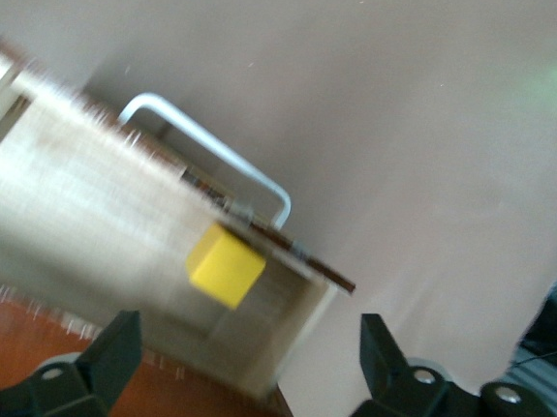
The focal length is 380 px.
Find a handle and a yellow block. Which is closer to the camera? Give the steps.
Handle: at (149, 102), depth ≈ 43.5 cm
Yellow block: at (225, 267), depth ≈ 33.5 cm
Comparison: 33.5 < 43.5
Closer to the camera: yellow block
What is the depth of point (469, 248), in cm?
60.8
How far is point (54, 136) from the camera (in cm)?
30.9
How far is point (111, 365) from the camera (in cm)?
12.4
